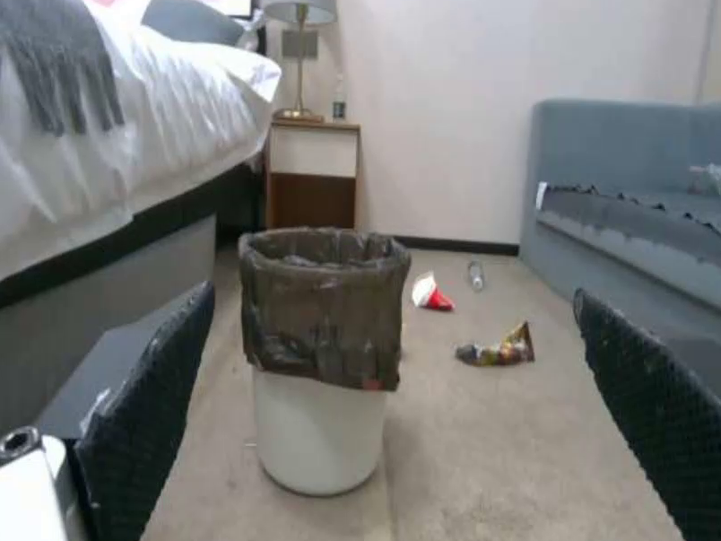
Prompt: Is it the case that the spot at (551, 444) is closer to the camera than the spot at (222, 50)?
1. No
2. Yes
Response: 2

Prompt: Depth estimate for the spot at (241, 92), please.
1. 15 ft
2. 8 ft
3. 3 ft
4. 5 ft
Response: 4

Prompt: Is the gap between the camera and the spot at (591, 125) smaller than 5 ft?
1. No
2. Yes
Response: 1

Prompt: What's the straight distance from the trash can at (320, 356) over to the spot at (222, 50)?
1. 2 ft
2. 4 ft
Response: 2

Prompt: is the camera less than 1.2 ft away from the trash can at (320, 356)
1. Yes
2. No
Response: 2

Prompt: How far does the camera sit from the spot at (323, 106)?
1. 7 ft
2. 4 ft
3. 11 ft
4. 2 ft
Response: 1

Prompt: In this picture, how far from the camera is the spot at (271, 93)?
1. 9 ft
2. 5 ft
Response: 2

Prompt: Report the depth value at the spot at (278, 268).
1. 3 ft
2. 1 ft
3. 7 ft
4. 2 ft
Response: 4

